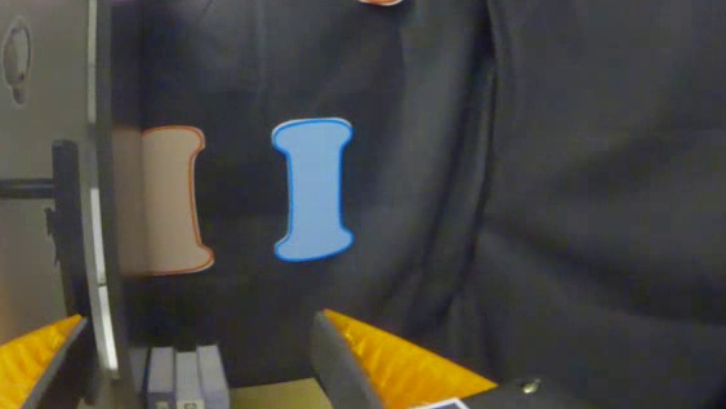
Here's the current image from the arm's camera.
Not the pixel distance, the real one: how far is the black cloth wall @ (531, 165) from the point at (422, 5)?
Roughly 441 millimetres.
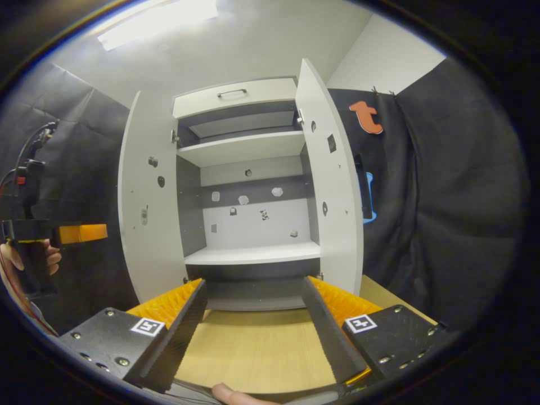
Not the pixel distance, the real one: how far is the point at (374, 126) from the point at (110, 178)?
Roughly 1527 millimetres.
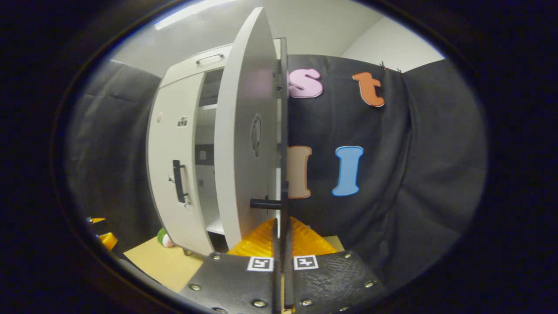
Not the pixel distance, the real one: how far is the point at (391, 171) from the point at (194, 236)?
Roughly 959 millimetres.
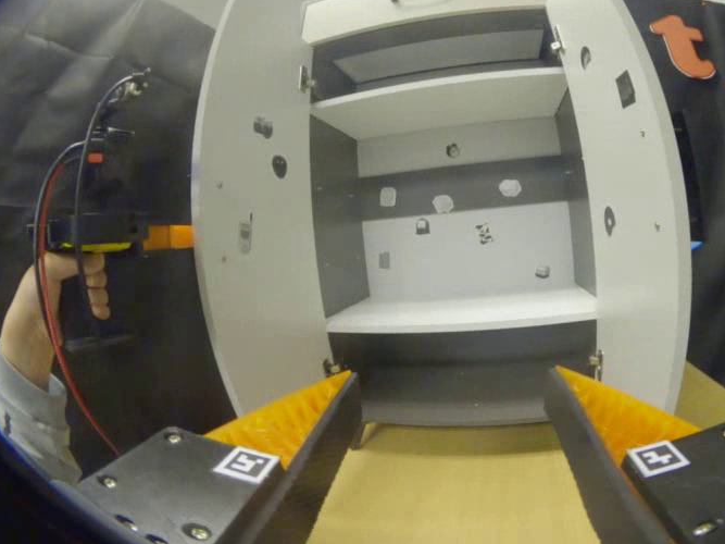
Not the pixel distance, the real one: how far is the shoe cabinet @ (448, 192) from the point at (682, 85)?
Roughly 768 millimetres.
